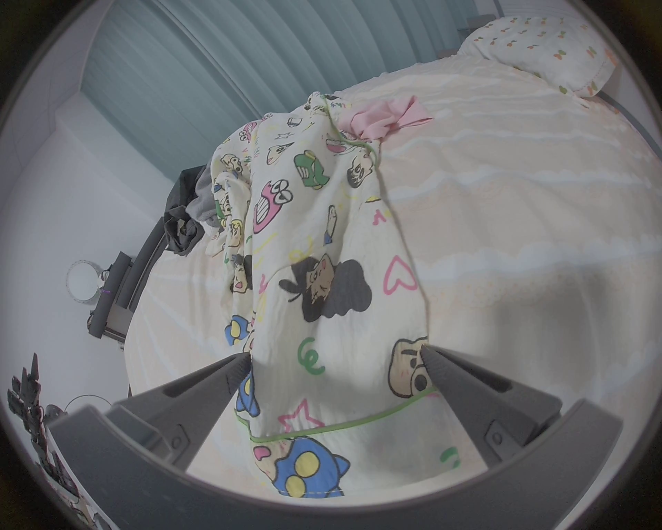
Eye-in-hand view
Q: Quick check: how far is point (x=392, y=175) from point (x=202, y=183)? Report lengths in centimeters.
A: 40.4
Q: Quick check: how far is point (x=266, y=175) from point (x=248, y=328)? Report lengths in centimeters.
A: 14.3
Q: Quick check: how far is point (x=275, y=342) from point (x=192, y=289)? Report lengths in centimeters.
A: 25.6
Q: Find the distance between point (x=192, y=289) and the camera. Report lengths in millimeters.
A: 251
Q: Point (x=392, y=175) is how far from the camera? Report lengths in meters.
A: 0.149
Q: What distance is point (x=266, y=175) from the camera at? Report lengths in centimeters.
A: 16.1
